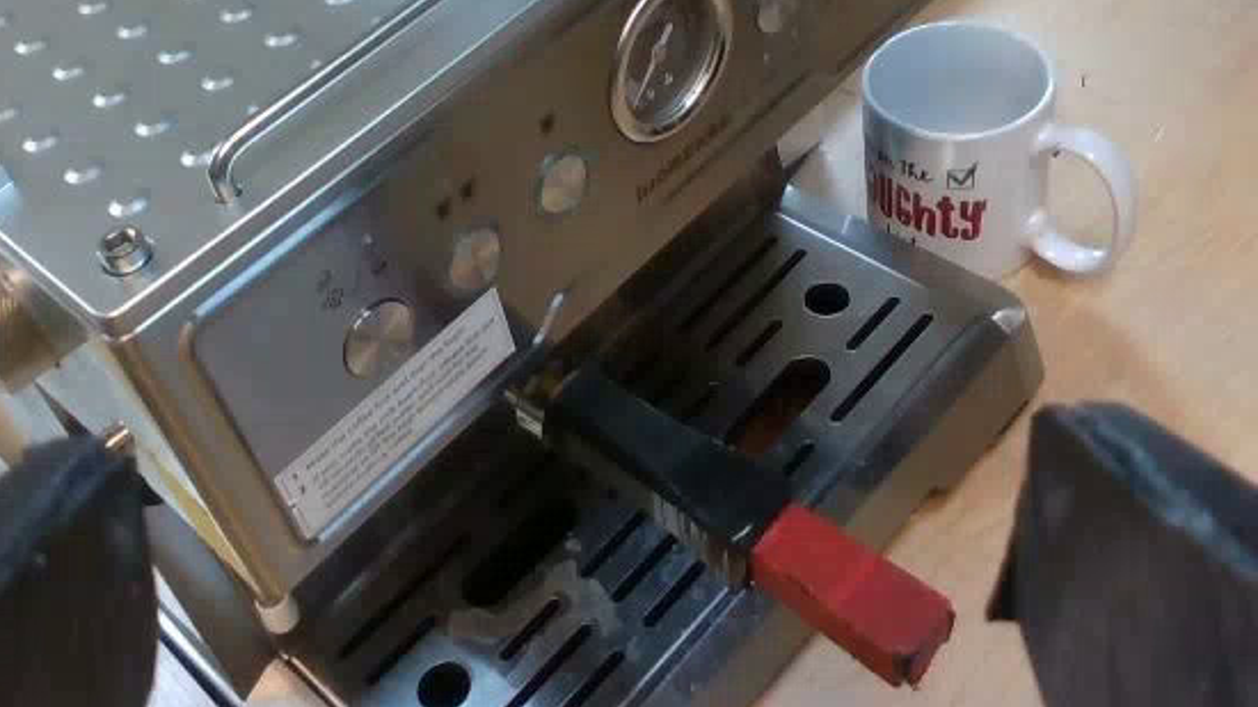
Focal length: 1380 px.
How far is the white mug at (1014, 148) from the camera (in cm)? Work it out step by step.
Physical span ~ 10.1 cm
Opposite edges: (864, 153), (1111, 145)
Span in pixels = sqrt((1111 - 864)**2 + (153 - 145)**2) = 247 px
Distance = focal length * physical span / span in pixels = 1380 * 10.1 / 247 = 56.4 cm
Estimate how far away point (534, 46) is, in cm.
31.0
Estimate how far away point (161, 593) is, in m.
0.493
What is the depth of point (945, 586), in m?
0.538
